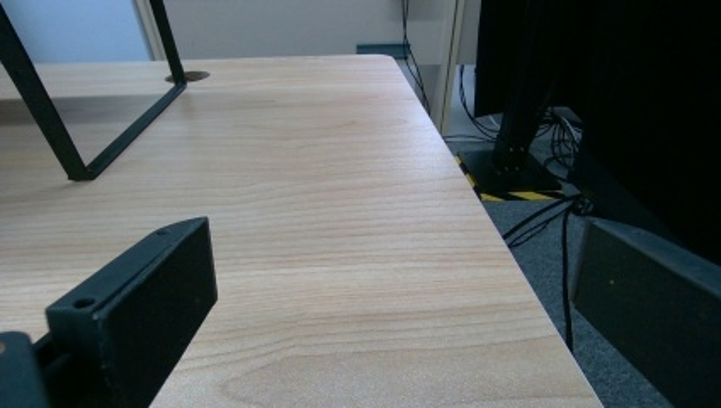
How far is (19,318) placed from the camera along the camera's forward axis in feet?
0.501

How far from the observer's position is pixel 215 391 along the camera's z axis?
5.08 inches

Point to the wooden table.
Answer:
(298, 211)

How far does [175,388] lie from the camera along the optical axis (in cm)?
12.8
